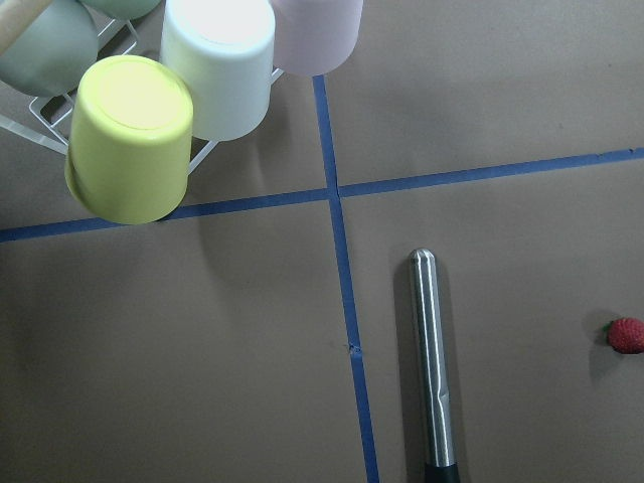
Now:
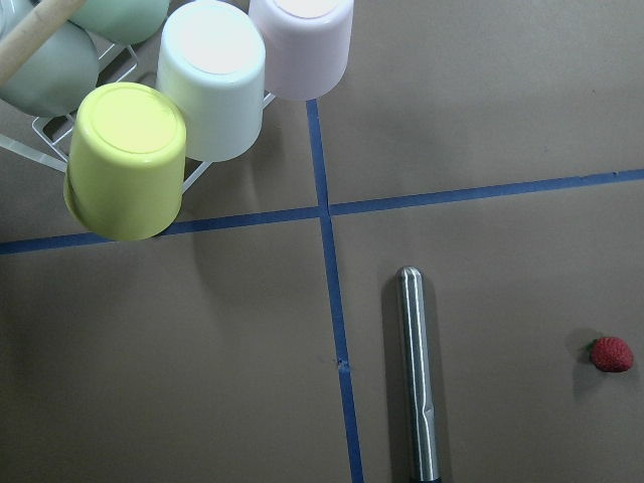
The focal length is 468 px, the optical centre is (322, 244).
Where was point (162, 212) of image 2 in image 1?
[168, 193]
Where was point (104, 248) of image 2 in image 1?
[107, 233]
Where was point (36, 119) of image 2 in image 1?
[34, 100]
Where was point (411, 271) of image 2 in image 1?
[424, 253]
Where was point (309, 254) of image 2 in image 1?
[318, 237]
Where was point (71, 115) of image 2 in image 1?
[70, 94]
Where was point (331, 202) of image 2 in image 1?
[340, 184]
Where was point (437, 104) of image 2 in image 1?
[448, 80]
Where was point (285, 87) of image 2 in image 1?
[293, 61]
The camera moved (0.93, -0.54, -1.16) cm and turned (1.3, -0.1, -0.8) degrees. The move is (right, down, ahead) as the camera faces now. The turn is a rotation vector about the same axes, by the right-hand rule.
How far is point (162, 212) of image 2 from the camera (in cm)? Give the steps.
In image 1: (168, 193)
Lens distortion: small
With the camera's turn undone = (168, 193) rotated by (-1.3, 0.1, 0.8) degrees = (170, 202)
Parallax in y = 202 - 212 = -10 px
Pixels from centre = 202 - 244 = -42 px
Depth = (focal length * move down - pixels from centre * move ahead) / parallax = (468 * (-0.54) - (-42) * (-1.16)) / (-10) = (-252.72 - 48.72) / (-10) = -301.44 / (-10) = 30.1 cm
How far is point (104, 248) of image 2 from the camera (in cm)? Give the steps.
In image 1: (107, 233)
Lens distortion: small
With the camera's turn undone = (107, 233) rotated by (-1.3, 0.1, 0.8) degrees = (108, 241)
Parallax in y = 241 - 248 = -7 px, too small to triangulate
Depth ~ 39.9 cm
